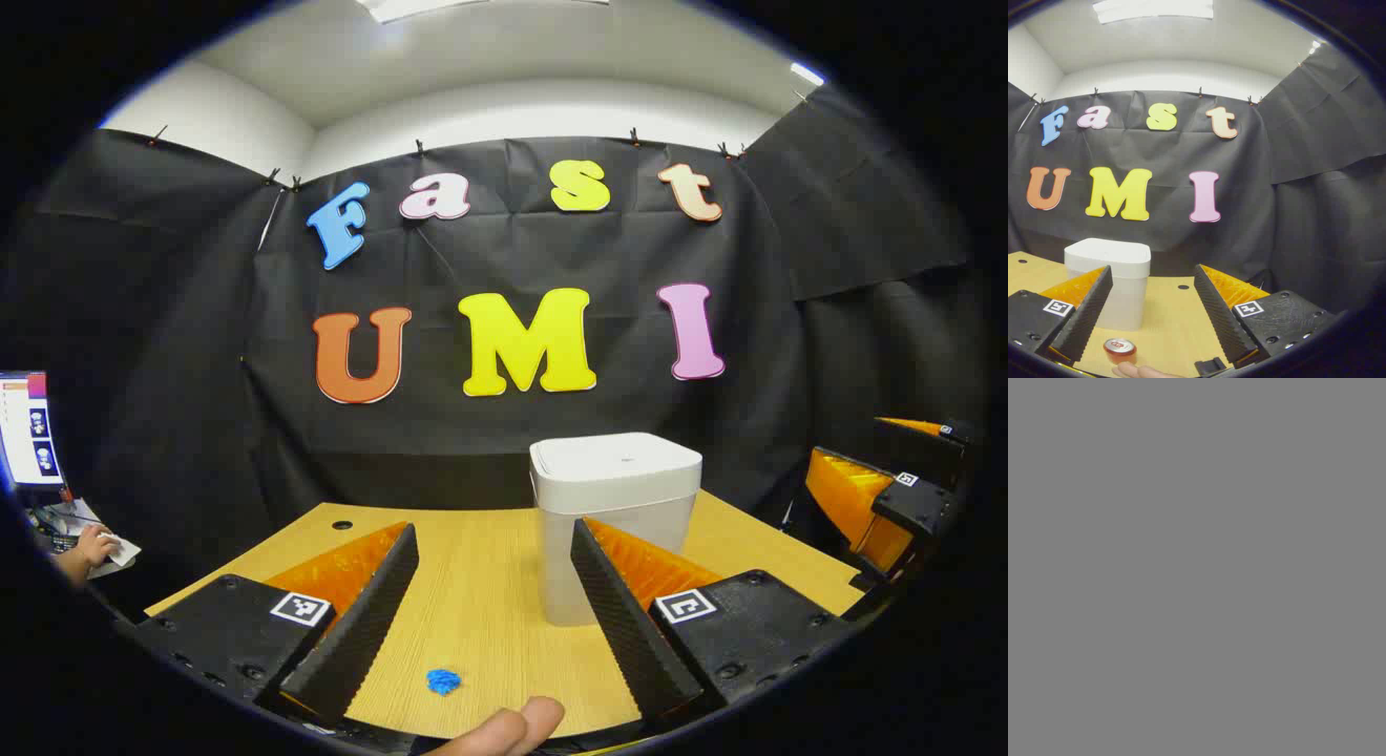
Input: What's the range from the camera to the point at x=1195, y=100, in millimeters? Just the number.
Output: 1107
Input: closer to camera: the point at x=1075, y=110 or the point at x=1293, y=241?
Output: point at x=1293, y=241
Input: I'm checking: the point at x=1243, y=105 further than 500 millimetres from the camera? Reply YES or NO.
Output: YES
